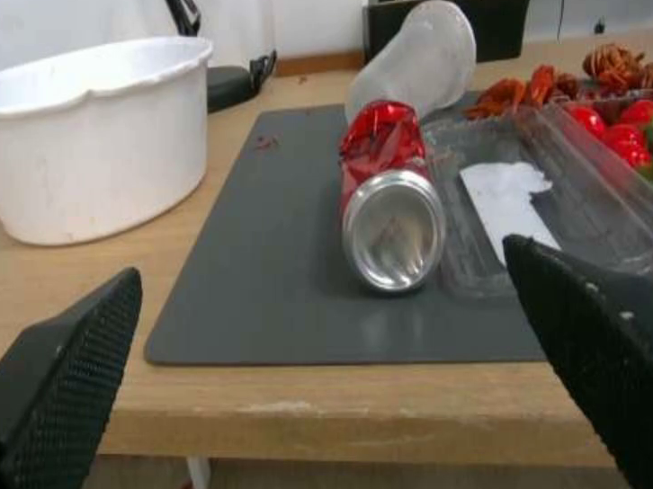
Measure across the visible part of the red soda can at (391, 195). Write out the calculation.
Real span ≈ 5.1 cm
Edge pixels: (341, 197), (437, 194)
Apparent span = √((437 − 341)² + (197 − 194)²) = 96 px
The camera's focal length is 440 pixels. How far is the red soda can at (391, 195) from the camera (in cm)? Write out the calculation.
Depth = focal length × real span ÷ apparent span = 440 × 5.1 ÷ 96 = 23.4 cm
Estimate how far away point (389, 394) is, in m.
0.20
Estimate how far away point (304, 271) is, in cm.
28.0
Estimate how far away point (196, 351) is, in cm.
23.5
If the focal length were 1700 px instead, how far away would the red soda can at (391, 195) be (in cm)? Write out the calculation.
Depth = focal length × real span ÷ apparent span = 1700 × 5.1 ÷ 96 = 90.3 cm
